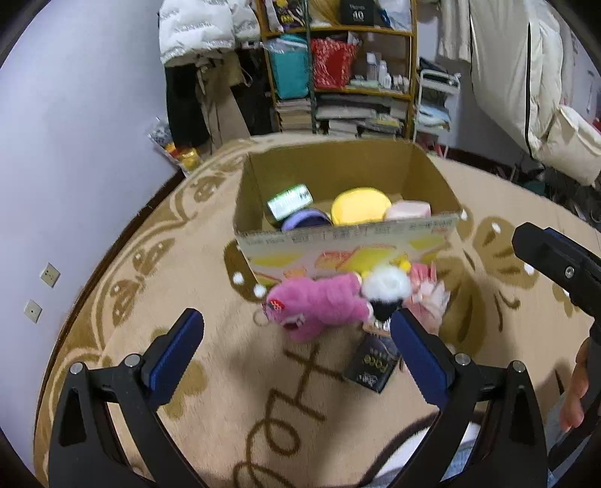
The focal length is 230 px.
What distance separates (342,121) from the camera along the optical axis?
105.4 centimetres

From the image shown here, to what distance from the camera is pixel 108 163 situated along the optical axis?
792 mm

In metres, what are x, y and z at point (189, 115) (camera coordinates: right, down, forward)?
(-0.512, -0.618, 0.893)

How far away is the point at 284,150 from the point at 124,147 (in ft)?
3.550

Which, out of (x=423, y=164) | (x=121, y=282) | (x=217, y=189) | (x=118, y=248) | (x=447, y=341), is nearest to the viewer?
(x=447, y=341)

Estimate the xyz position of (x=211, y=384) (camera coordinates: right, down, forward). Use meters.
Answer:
(-0.100, 0.163, 0.221)

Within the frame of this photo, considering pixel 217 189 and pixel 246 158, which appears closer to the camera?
pixel 246 158

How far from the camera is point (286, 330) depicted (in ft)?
0.859

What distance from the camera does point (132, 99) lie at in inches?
30.48

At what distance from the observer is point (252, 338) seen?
0.258 m

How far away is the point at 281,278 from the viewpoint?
28.4 centimetres

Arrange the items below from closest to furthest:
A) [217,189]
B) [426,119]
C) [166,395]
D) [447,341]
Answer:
[166,395] → [447,341] → [217,189] → [426,119]

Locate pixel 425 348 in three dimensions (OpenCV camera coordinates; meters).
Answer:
(0.049, 0.039, 0.072)

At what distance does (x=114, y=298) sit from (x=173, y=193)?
28.4cm

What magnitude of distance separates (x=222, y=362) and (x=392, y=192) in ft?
1.186

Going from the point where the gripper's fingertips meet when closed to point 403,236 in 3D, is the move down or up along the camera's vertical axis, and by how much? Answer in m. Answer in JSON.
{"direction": "up", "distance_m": 0.044}

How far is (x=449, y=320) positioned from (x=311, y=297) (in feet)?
0.611

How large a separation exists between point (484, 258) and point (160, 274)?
51.9 centimetres

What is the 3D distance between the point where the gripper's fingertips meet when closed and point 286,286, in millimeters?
124

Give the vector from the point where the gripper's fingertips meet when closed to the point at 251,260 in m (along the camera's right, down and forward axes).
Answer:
(-0.049, -0.018, 0.114)

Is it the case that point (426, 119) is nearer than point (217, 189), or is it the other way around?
point (217, 189)

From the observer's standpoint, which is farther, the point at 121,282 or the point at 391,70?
the point at 391,70

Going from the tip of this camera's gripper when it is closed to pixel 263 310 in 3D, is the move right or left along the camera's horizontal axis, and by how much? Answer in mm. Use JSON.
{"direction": "left", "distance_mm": 42}

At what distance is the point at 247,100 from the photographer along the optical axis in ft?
3.413

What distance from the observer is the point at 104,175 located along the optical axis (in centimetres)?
79.3

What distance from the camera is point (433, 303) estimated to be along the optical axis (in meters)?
0.235

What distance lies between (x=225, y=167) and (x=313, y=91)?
68.8 centimetres
